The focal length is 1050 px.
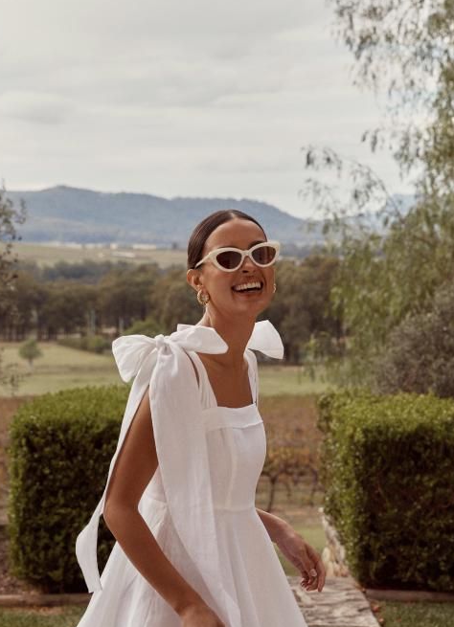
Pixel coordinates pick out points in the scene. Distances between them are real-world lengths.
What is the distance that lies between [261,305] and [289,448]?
914cm

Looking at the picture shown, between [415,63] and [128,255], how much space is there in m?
4.09

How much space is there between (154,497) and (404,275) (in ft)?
28.5

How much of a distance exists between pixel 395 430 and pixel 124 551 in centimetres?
422

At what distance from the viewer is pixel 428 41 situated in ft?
36.8

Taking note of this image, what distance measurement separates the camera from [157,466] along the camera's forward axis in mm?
2326

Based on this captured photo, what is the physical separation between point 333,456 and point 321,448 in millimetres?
1314

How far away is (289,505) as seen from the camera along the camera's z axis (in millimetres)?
11253

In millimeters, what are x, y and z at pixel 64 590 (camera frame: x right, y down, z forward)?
(-1021, 1740, 6524)

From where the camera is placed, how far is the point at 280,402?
12082 mm

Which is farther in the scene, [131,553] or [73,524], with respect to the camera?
[73,524]

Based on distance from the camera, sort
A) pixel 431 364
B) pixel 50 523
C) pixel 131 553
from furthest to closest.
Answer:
pixel 431 364
pixel 50 523
pixel 131 553

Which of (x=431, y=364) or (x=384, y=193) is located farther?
(x=384, y=193)

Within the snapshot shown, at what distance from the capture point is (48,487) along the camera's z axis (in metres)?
6.39

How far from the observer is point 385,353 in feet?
32.9

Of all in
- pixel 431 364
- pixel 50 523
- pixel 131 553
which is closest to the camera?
pixel 131 553

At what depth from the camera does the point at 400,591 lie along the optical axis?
627cm

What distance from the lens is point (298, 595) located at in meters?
6.17

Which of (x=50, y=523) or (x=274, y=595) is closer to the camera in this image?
(x=274, y=595)

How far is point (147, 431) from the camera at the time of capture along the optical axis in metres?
2.28

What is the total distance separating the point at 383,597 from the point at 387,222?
5.86 metres

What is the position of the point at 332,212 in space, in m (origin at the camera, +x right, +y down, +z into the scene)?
(1.16, -1.10, 11.49)

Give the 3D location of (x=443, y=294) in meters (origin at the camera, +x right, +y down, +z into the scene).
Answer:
(1.96, -0.17, 9.45)
